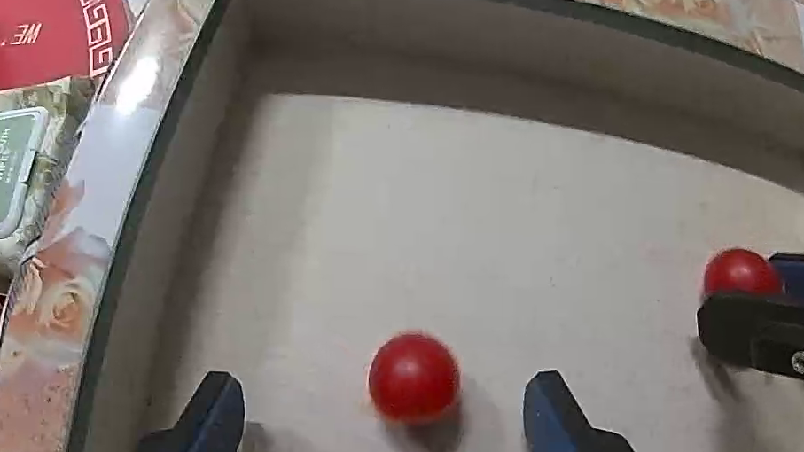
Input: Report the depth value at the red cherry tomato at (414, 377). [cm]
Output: 11.8 cm
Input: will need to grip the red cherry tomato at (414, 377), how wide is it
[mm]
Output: 21 mm
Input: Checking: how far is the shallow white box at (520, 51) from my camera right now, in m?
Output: 0.154 m
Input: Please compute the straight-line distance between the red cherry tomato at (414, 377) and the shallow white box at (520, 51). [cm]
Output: 10.0 cm
